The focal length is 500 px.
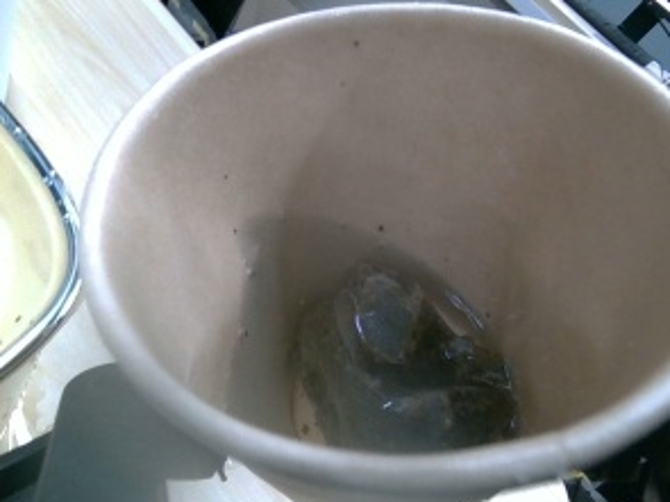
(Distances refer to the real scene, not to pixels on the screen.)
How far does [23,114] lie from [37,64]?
0.175ft

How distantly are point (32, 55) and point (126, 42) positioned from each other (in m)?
0.08

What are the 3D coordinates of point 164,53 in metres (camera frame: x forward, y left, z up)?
(0.416, 0.143, 0.166)

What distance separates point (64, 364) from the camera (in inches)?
8.83

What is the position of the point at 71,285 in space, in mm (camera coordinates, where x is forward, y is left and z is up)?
(114, 61, -8)

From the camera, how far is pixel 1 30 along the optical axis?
0.766 feet

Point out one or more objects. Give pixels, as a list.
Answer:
- paper cup [403,269]
- tea bag [403,355]

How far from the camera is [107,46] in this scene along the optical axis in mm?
384

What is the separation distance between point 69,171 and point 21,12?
0.514ft

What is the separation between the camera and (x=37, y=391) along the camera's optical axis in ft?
0.70

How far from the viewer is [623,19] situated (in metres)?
1.18

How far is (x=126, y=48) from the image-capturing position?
392 millimetres

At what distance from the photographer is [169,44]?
42.7 centimetres

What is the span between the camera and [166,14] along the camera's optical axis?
45.3 centimetres
